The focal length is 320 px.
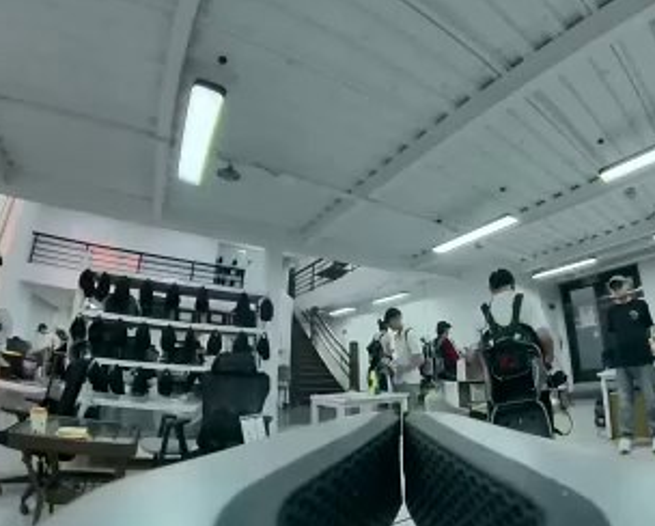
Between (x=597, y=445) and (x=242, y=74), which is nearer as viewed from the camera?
(x=242, y=74)

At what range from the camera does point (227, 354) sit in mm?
2453

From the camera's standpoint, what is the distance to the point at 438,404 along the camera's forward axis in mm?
2500

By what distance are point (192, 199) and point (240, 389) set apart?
2473 mm

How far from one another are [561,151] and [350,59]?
7.199 ft

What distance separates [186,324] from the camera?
330.3cm

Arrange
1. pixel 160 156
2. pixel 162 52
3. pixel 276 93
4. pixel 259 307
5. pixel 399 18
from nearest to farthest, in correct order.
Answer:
1. pixel 399 18
2. pixel 162 52
3. pixel 276 93
4. pixel 160 156
5. pixel 259 307

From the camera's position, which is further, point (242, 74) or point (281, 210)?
point (281, 210)

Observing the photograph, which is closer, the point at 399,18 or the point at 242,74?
the point at 399,18

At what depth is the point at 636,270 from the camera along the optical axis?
4249 mm

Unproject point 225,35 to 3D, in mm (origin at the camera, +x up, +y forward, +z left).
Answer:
(1392, 1789, 690)

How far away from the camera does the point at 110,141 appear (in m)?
2.795

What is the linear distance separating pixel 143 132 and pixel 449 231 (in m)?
3.910

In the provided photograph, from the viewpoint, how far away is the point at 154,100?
7.597 feet

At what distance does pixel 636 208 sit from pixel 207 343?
5749 mm

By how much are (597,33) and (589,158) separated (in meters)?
1.695

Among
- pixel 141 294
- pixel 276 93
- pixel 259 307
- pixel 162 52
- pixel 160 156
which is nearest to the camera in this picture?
pixel 162 52

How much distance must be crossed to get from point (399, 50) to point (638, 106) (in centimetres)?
209.4

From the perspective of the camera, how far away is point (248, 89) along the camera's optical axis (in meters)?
2.227

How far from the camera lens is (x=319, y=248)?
189.37 inches

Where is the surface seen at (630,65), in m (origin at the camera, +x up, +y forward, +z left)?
(1.431, 1.443, -2.068)

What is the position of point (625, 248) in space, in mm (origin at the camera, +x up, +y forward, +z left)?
(208, 4024, -4947)

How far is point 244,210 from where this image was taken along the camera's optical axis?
13.578ft
